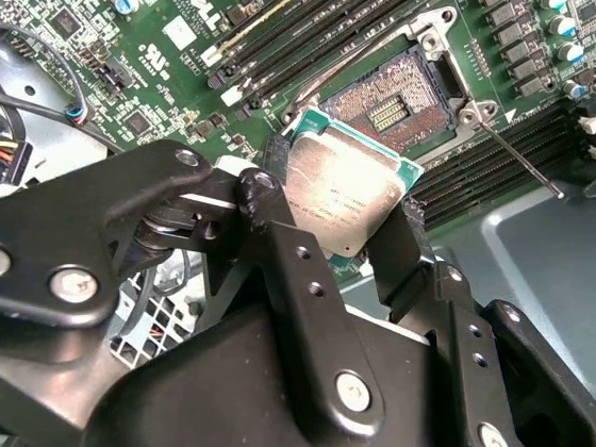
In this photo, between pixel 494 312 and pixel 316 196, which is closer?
pixel 494 312

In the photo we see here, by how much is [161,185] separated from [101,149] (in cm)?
20.0

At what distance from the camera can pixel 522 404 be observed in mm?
99

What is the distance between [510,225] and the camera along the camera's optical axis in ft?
0.83

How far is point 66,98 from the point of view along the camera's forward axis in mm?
246

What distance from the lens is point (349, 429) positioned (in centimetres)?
5.8

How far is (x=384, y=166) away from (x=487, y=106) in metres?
0.12

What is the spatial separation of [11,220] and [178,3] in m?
0.18

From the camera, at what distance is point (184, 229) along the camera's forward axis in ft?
0.35

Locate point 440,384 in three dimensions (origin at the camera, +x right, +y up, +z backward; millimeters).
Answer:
(28, -31, -82)

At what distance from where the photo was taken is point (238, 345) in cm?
7.0

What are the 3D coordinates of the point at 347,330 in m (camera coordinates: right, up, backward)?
(0.009, -0.019, -0.074)

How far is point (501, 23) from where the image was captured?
0.20 m

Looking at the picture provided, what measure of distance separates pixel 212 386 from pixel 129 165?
0.175ft

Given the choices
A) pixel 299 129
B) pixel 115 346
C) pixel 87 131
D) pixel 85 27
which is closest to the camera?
pixel 299 129

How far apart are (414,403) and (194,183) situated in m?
0.07

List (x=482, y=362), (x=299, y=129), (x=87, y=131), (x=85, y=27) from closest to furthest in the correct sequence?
(x=482, y=362), (x=299, y=129), (x=85, y=27), (x=87, y=131)

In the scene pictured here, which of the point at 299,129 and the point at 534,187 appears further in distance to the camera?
the point at 534,187

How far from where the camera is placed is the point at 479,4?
0.20m

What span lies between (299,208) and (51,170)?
205 mm

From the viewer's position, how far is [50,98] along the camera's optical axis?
0.811 ft

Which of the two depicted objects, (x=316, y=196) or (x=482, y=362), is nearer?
(x=482, y=362)

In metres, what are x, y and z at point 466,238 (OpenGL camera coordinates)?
(0.105, -0.010, -0.259)
